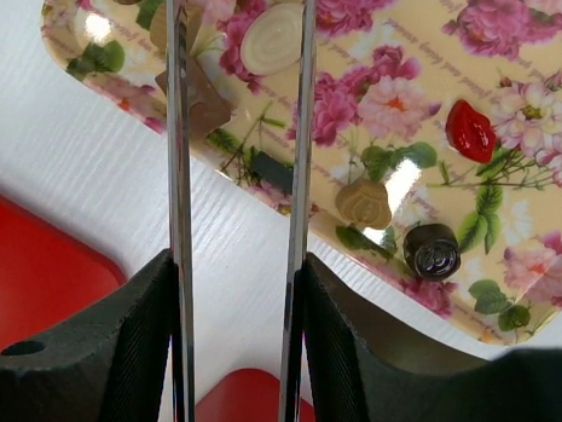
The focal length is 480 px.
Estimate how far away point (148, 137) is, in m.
0.246
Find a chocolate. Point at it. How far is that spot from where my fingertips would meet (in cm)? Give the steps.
Where the fingertips would meet: pixel (237, 262), depth ≈ 14.9 cm
Chocolate: pixel (272, 36), depth ≈ 21.2 cm
Ahead = object depth - fingertip depth = 21.2 - 14.9 = 6.3 cm
Right of the fingertips ≈ 1.5 cm
Down from the fingertips ≈ -9.3 cm
Total distance = sqrt(ahead^2 + right^2 + down^2) = sqrt(6.3^2 + 1.5^2 + (-9.3)^2) = 11.3 cm
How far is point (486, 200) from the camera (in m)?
0.239
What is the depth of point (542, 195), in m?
0.237
